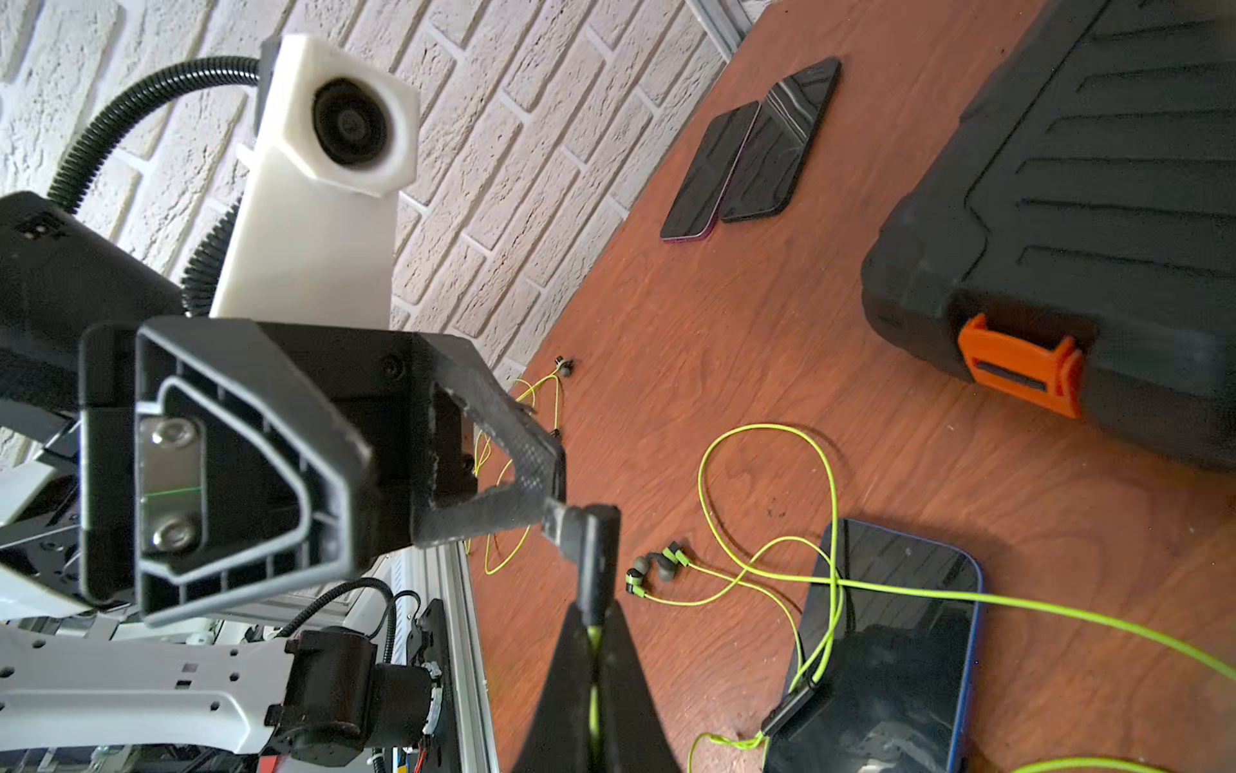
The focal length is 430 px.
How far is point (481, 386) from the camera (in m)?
0.133
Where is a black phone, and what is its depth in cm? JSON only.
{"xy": [692, 213], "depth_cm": 43.5}
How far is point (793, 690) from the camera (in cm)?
20.6
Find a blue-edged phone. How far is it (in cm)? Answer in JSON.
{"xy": [882, 717], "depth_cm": 18.2}
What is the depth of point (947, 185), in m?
0.185
